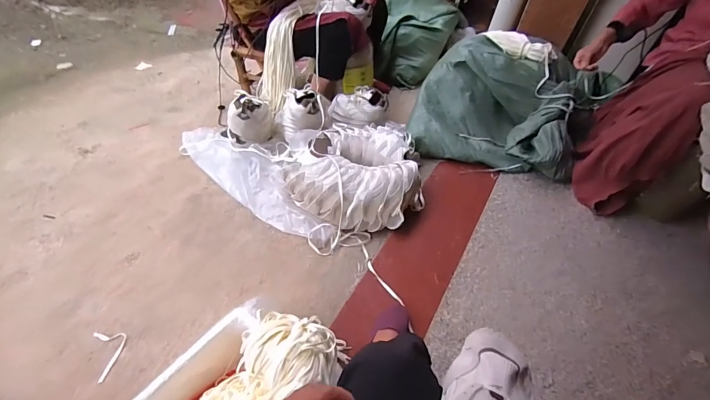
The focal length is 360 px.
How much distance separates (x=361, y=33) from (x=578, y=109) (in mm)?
857

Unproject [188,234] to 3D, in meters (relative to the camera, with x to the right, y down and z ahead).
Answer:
(-0.534, 0.109, 1.157)

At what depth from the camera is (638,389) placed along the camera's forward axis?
841mm

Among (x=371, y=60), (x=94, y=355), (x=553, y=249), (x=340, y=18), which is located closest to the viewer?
(x=94, y=355)

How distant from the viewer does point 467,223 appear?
3.761 feet

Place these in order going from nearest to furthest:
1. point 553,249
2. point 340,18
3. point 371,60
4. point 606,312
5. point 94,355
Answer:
point 94,355
point 606,312
point 553,249
point 340,18
point 371,60

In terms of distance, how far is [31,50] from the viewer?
179.2cm

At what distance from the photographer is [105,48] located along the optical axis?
6.213 feet

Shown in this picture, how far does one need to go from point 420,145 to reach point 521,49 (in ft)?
1.96

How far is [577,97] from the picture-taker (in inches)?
53.14

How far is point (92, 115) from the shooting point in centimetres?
151.1

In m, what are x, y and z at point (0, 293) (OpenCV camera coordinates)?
(-1.006, 0.266, 1.025)

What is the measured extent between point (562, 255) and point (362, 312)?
2.114 feet

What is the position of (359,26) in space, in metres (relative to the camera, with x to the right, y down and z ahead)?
(0.018, -0.623, 1.296)

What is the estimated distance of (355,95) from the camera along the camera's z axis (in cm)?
141.4

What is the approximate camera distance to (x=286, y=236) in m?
1.12

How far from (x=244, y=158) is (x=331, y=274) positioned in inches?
22.30

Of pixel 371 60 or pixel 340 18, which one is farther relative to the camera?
pixel 371 60

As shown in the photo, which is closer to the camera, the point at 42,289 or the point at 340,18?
the point at 42,289

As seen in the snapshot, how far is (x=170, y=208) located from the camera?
122.6 centimetres

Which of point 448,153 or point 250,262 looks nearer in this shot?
point 250,262

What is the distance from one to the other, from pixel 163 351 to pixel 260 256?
0.34 metres

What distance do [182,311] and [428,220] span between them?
0.75 m
